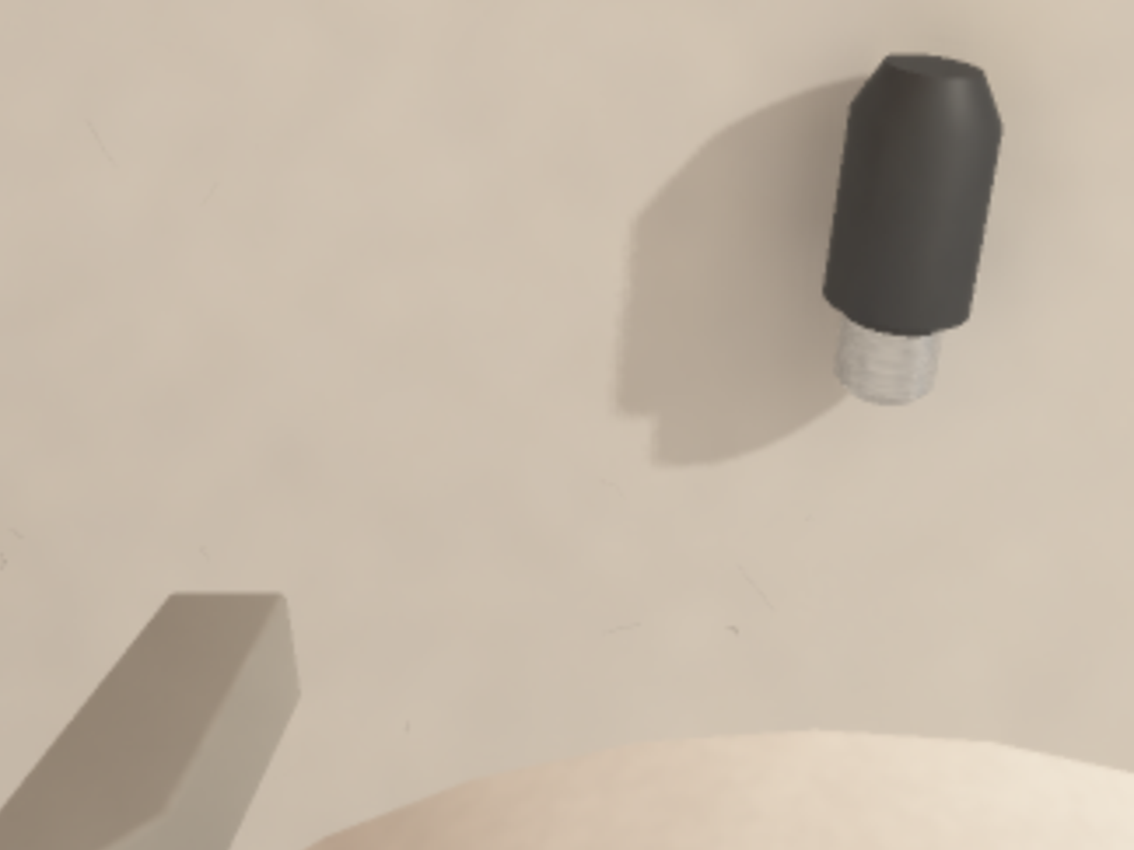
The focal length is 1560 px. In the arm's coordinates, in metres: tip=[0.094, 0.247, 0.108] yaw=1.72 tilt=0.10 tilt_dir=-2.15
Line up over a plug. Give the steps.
Plug: at (908, 222)
Going straight down, the gripper lands at: (864, 245)
Gap right in the image ≈ 0.007 m
Gap up in the image ≈ 0.004 m
Image right, in the arm's axes = (cos(yaw), sin(yaw)) = (cos(1.72), sin(1.72)) = (-0.149, 0.989)
Image up, in the arm's axes = (-sin(yaw), cos(yaw)) = (-0.989, -0.149)
Move = gap right · image right + gap up · image up = 0.007 · (-0.149, 0.989) + 0.004 · (-0.989, -0.149) = (-0.005, 0.006) m
Target = tip + move = (0.094, 0.247) + (-0.005, 0.006) = (0.089, 0.253) m
Distance to move = √((-0.005)² + 0.006²) = 0.008 m
Already lined up (within 0.02 m)? 0.008 < 0.02, so yes
